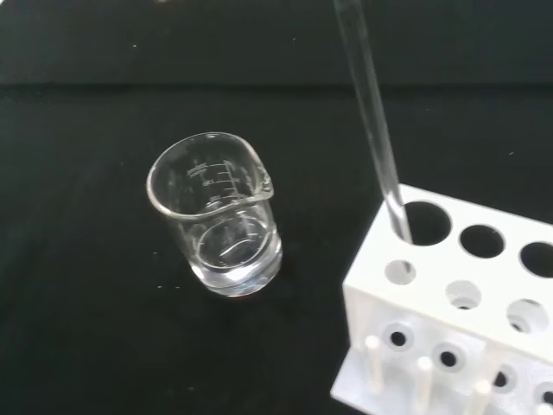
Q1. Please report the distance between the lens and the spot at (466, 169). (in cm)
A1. Around 40.2 centimetres.

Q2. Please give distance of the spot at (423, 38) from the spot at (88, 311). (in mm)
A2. Around 381 millimetres.

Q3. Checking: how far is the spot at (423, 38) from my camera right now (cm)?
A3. Around 50.4 centimetres.

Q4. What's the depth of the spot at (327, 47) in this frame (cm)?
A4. Around 51.9 centimetres.

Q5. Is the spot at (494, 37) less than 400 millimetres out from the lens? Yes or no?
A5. No.

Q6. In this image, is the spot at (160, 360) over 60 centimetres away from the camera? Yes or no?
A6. No.

